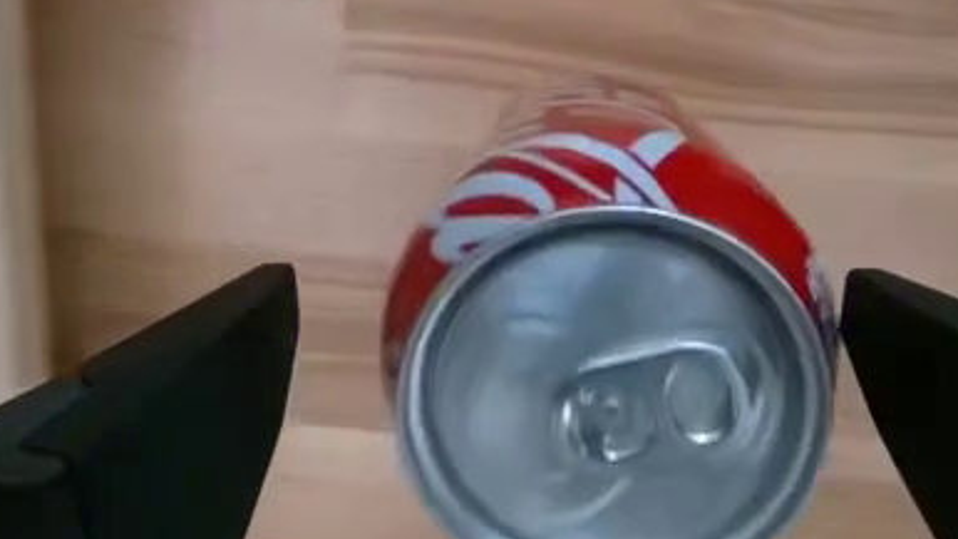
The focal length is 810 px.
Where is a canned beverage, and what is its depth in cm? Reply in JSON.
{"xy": [611, 309], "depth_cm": 9.9}
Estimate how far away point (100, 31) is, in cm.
21.8
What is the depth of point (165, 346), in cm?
7.8
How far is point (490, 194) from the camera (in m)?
0.11
